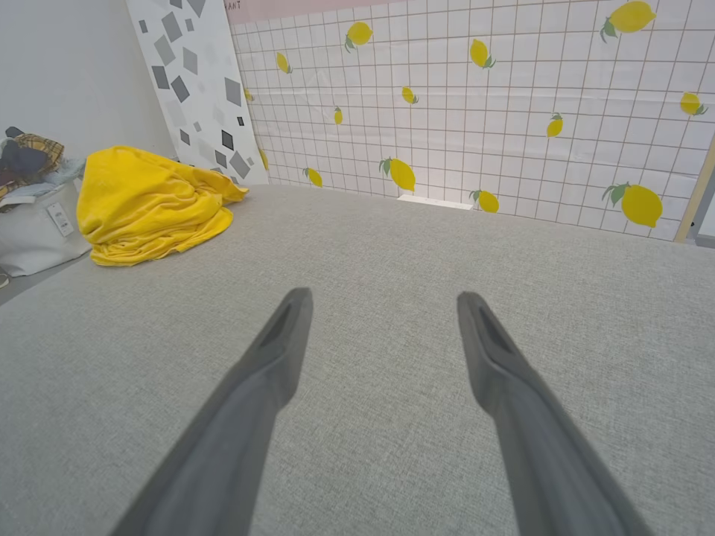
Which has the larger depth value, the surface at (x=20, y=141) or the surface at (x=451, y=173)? Of the surface at (x=20, y=141) and the surface at (x=451, y=173), the one farther from the camera is the surface at (x=20, y=141).
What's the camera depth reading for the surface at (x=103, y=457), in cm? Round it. From the viewpoint of this photo, the surface at (x=103, y=457) is 25 centimeters away.
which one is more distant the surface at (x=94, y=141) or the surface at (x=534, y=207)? Of the surface at (x=94, y=141) and the surface at (x=534, y=207), the camera is farther from the surface at (x=94, y=141).
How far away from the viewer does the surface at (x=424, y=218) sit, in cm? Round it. The image puts the surface at (x=424, y=218) at a depth of 44 centimeters.
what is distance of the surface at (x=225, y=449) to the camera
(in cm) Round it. Relative to the camera, the surface at (x=225, y=449) sits at a depth of 7 centimeters.
